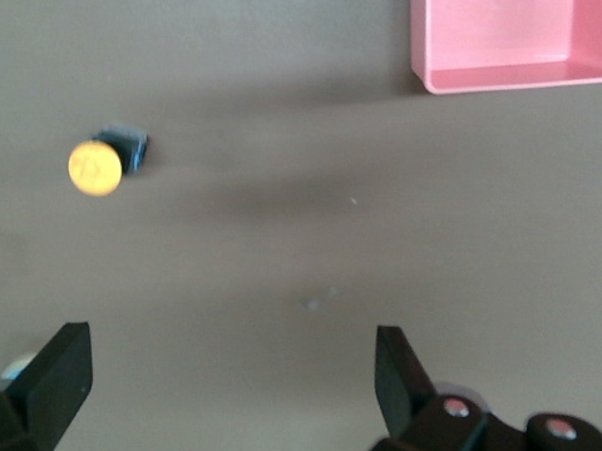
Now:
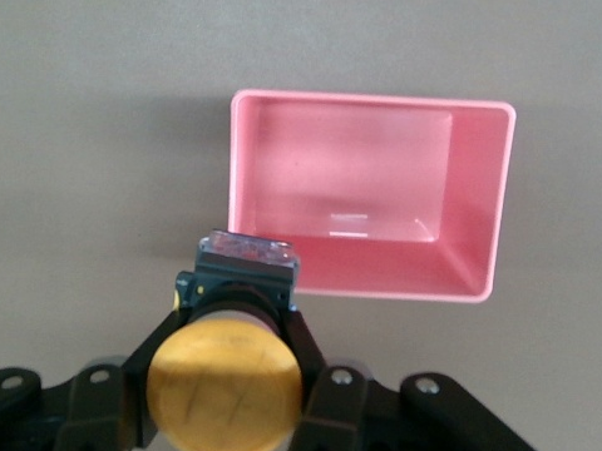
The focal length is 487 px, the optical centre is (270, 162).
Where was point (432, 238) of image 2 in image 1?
[562, 57]
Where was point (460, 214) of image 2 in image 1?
[594, 23]
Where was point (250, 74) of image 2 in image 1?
out of view
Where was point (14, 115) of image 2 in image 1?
out of view
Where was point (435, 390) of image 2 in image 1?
on the gripper
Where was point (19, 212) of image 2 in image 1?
[219, 80]
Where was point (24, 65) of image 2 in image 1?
out of view
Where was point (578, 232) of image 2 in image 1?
out of view
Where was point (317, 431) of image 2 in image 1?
on the gripper
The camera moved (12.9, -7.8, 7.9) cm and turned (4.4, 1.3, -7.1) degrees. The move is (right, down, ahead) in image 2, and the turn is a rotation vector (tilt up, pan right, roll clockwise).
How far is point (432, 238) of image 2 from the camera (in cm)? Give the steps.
Match in image 1: (562, 57)
Lens distortion: small
Corrected for the turn = (562, 57) rotated by (-4.4, -1.3, 7.1) degrees = (552, 132)
Disparity in x = 552 - 432 = 120 px
Pixels from centre = 552 - 270 = 282 px
Depth = (focal length * move right - pixels from centre * move ahead) / disparity = (487 * 12.9 - 282 * 7.9) / 120 = (6282.3 - 2227.8) / 120 = 4054.5 / 120 = 33.8 cm
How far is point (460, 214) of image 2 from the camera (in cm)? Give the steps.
Match in image 1: (594, 23)
Lens distortion: small
Corrected for the turn = (594, 23) rotated by (-4.4, -1.3, 7.1) degrees = (585, 103)
Disparity in x = 585 - 460 = 125 px
Pixels from centre = 585 - 270 = 315 px
Depth = (focal length * move right - pixels from centre * move ahead) / disparity = (487 * 12.9 - 315 * 7.9) / 125 = (6282.3 - 2488.5) / 125 = 3793.8 / 125 = 30.4 cm
